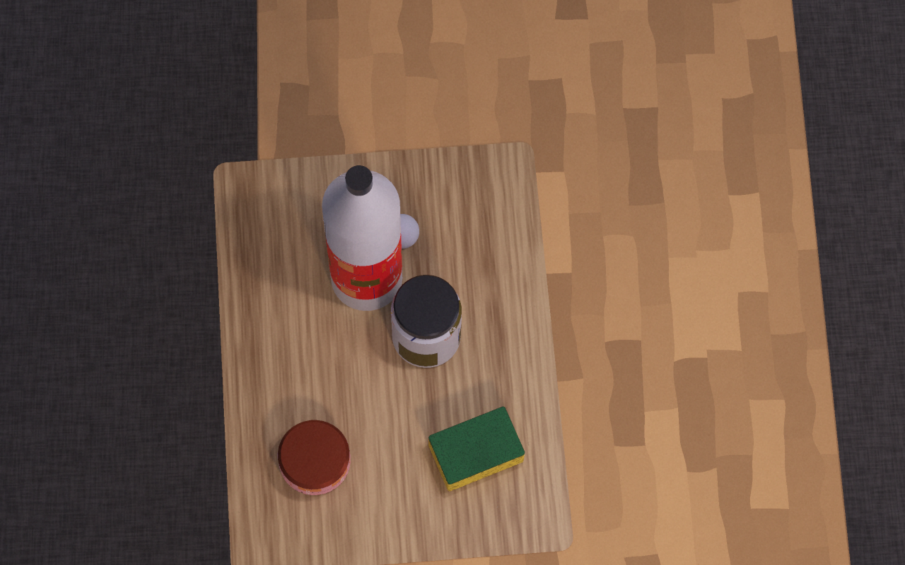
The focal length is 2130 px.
(1) For this image, determine the depth of the bottle at (363, 238). Use a full sentence.
Solution: The bottle at (363, 238) has a depth from the camera of 238 centimeters.
(2) Need depth of the spot at pixel (452, 469) from the camera. Use a full sentence.
Solution: The range from the camera to the spot at pixel (452, 469) is 249 centimeters.
(3) The spot at pixel (452, 469) and the jar at (426, 320): distance? Use a full sentence.
Solution: The distance from the spot at pixel (452, 469) to the jar at (426, 320) is 18 centimeters.
(4) Work out how far the jar at (426, 320) is from the camera's viewpoint. Use a full sentence.
Solution: The distance from the camera to the jar at (426, 320) comes out to 248 centimeters.
(5) Depth estimate for the can at (314, 457), please. Use a full sentence.
Solution: The range from the camera to the can at (314, 457) is 250 centimeters.
(6) So how far away from us is the sponge at (476, 448) in this picture? Use a full sentence.
Solution: The distance between the lens and the sponge at (476, 448) is 250 centimeters.
(7) Estimate the distance that separates the can at (314, 457) and the sponge at (476, 448). Use a full sentence.
Solution: In the real scene, the can at (314, 457) and the sponge at (476, 448) are separated by 19 centimeters, point to point.
(8) What is the direct line distance between the spot at pixel (218, 449) and the bottle at (363, 238)? Use a full sentence.
Solution: The spot at pixel (218, 449) and the bottle at (363, 238) sit about 115 centimeters from each other.
